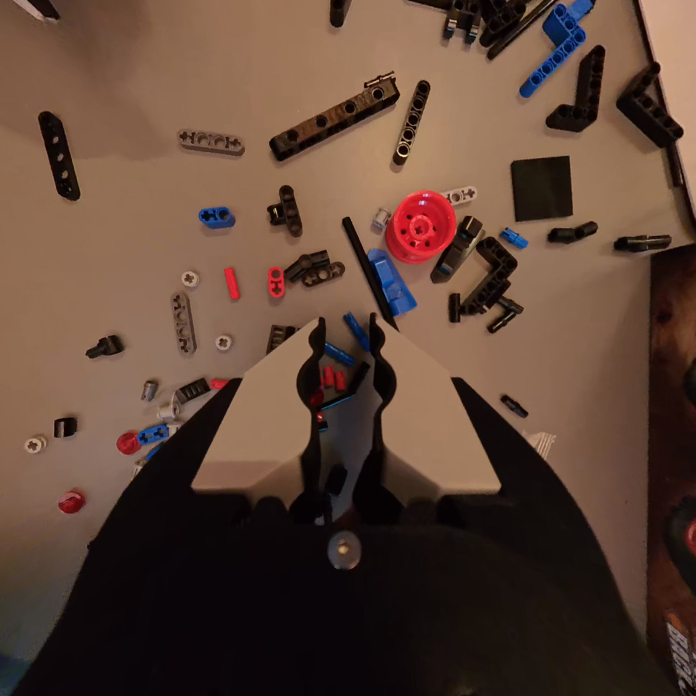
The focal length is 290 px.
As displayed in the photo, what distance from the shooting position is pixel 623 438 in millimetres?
176

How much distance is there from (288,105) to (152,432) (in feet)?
0.594

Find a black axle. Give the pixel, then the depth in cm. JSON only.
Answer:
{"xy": [367, 271], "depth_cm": 15.4}

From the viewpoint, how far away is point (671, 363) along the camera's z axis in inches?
6.35

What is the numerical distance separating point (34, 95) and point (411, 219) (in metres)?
0.189

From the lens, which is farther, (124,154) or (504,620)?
(124,154)

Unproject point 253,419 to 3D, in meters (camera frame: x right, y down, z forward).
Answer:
(-0.025, 0.019, 0.078)

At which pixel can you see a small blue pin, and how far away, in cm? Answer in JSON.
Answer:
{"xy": [356, 331], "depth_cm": 15.6}

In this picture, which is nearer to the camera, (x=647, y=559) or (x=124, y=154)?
(x=124, y=154)

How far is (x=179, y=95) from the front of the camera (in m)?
0.145

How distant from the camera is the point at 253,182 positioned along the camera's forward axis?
0.493 feet

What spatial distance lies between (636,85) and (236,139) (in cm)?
21.3

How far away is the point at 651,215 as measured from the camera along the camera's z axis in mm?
169

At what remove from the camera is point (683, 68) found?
162mm

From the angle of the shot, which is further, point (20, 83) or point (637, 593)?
point (637, 593)

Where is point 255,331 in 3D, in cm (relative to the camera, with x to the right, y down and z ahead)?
(-4.9, -0.9, 15.5)

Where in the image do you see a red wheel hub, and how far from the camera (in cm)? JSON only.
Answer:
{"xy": [419, 226], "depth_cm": 14.8}

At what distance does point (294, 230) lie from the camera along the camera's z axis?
0.147m

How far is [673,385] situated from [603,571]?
6.90 inches

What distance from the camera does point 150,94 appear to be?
14.3cm
